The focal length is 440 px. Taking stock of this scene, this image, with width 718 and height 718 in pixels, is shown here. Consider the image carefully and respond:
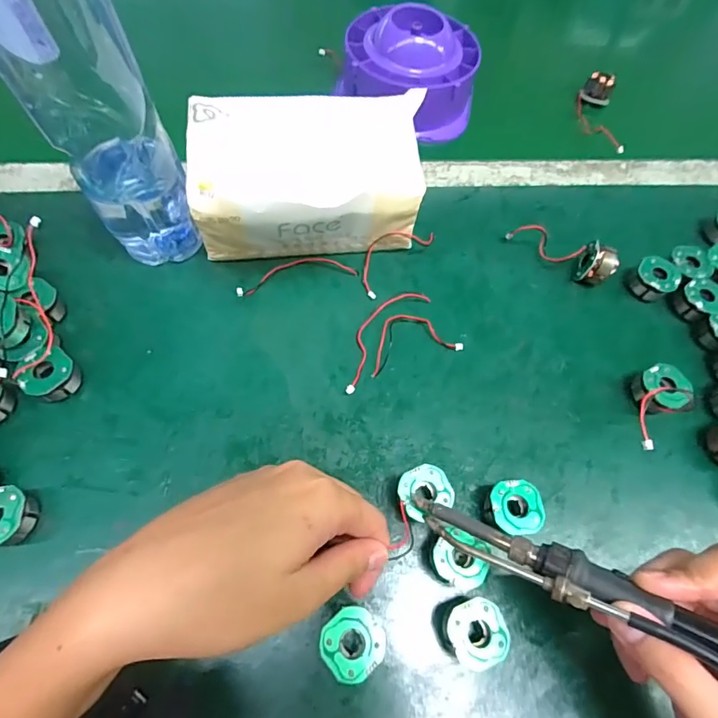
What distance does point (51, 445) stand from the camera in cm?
27.4

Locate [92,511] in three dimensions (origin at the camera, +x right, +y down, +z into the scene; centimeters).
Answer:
(-15.8, 9.0, 26.0)

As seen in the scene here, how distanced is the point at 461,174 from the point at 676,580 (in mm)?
346

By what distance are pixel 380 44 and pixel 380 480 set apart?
391 mm

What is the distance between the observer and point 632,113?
0.879 metres

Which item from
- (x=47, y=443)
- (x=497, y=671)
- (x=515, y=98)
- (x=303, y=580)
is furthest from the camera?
(x=515, y=98)

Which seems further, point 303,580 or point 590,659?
point 590,659

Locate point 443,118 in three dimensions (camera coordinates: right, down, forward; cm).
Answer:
(8.0, -22.9, 41.6)

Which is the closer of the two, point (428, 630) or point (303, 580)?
point (303, 580)

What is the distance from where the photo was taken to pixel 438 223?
37.1 centimetres

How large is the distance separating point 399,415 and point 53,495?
216mm

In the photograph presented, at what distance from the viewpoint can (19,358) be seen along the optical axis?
272mm

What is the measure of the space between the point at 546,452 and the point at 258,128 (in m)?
0.294

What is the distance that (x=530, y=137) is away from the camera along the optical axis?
986mm

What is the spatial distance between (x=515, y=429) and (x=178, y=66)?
63.9 cm

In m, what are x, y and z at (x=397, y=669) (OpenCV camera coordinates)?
(0.021, 0.170, 0.240)

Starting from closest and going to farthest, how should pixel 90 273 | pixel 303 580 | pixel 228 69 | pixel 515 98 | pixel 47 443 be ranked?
pixel 303 580
pixel 47 443
pixel 90 273
pixel 228 69
pixel 515 98

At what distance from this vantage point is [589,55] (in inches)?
32.79

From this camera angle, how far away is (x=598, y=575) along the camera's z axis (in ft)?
0.628

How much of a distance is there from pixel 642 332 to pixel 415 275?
181mm

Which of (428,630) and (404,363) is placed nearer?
(428,630)

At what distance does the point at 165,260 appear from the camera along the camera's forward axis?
0.336m

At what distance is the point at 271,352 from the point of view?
311mm
